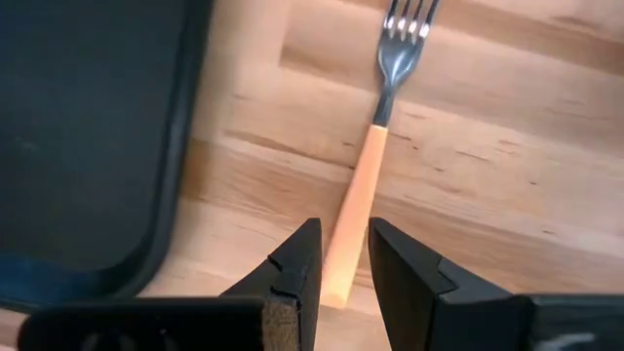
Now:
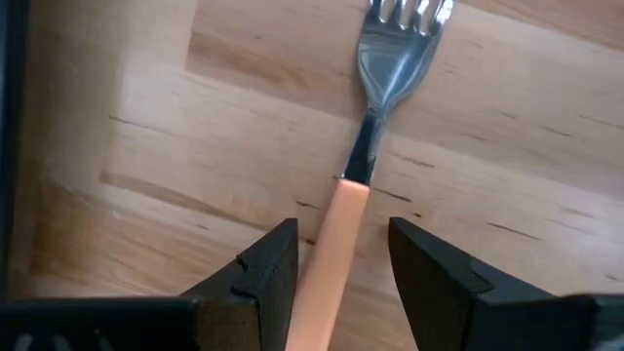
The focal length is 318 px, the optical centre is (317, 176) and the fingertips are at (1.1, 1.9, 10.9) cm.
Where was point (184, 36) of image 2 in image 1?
[278, 47]
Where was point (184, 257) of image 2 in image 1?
[274, 182]
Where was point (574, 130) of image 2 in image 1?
[504, 94]
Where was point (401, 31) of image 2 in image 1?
[401, 41]
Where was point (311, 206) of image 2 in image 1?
[352, 145]
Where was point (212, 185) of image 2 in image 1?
[292, 134]
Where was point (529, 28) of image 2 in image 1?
[474, 38]
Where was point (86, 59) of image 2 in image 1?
[217, 61]
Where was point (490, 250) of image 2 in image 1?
[459, 168]
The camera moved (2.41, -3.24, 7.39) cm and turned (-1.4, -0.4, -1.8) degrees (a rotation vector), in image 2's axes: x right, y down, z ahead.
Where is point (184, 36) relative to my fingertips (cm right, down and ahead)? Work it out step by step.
In image 1: (278, 47)
Lens distortion: small
Corrected for the turn = (278, 47) rotated by (1.4, 0.4, 1.8) degrees = (284, 37)
Disparity in x = 284 - 184 = 100 px
Pixels from centre = 284 - 317 = -33 px
Depth = (focal length * move right - pixels from centre * move ahead) / disparity = (318 * 2.41 - (-33) * 7.39) / 100 = (766.38 - (-243.87)) / 100 = 1010.25 / 100 = 10.1 cm
Right of the camera = (x - centre x) * depth / focal length = (184 - 317) * 10.1 / 318 = -4.2 cm
Down from the camera = (y - centre y) * depth / focal length = (36 - 176) * 10.1 / 318 = -4.4 cm
Offset = (right, down, depth) - fingertips = (-4.2, -4.4, 10.1) - (1.1, 1.9, 10.9) = (-5.3, -6.3, -0.8) cm
Is that point where the fingertips would close? no
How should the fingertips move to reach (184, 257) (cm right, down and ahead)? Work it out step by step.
In image 1: (274, 182)
Lens distortion: small
Corrected for the turn = (274, 182) rotated by (1.4, 0.4, 1.8) degrees = (276, 173)
Disparity in x = 276 - 184 = 92 px
Pixels from centre = 276 - 317 = -41 px
Depth = (focal length * move right - pixels from centre * move ahead) / disparity = (318 * 2.41 - (-41) * 7.39) / 92 = (766.38 - (-302.99)) / 92 = 1069.37 / 92 = 11.6 cm
Right of the camera = (x - centre x) * depth / focal length = (184 - 317) * 11.6 / 318 = -4.9 cm
Down from the camera = (y - centre y) * depth / focal length = (257 - 176) * 11.6 / 318 = 3.0 cm
Offset = (right, down, depth) - fingertips = (-4.9, 3.0, 11.6) - (1.1, 1.9, 10.9) = (-6.0, 1.1, 0.7) cm
Is that point where the fingertips would close? no
